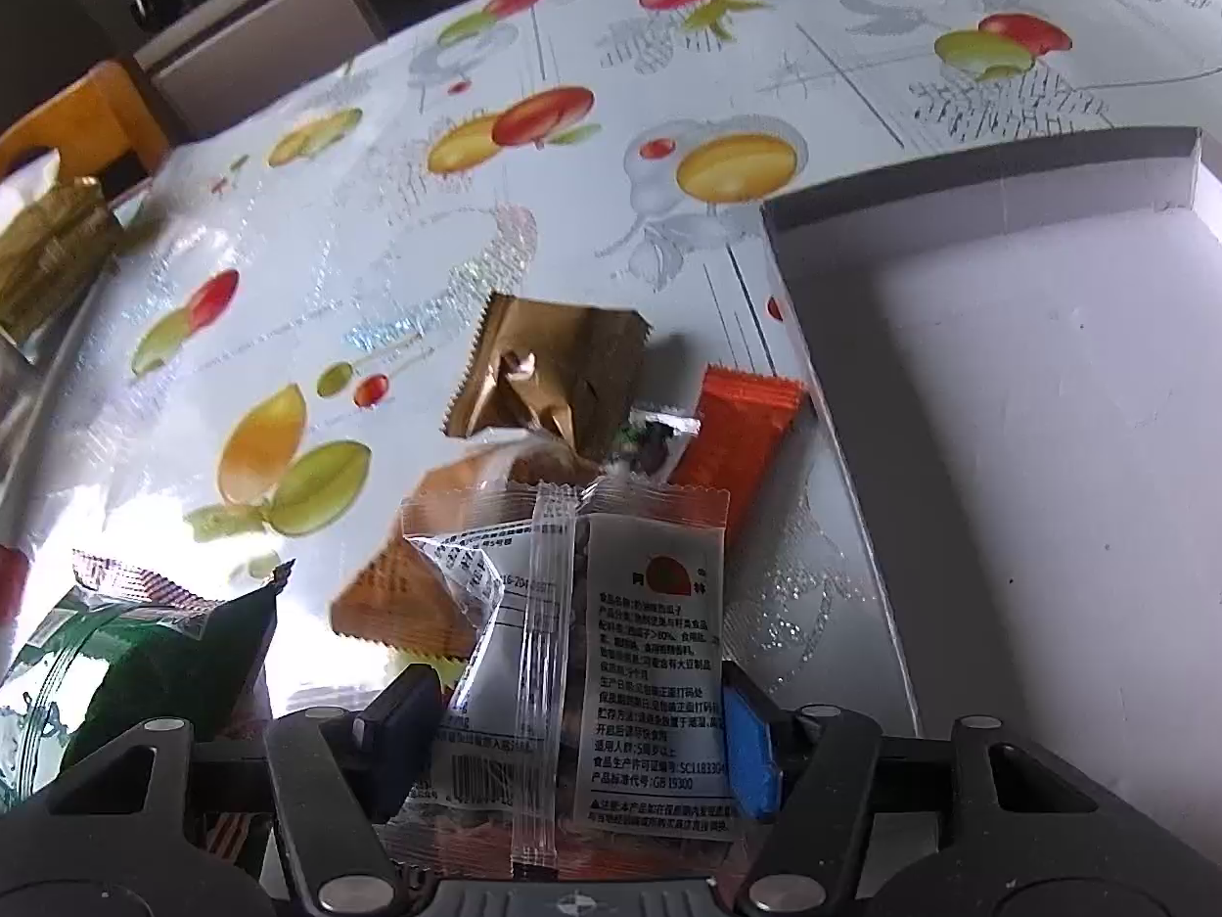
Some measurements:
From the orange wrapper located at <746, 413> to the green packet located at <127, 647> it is 18.1 centimeters.
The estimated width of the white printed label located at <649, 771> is 2.3 centimeters.
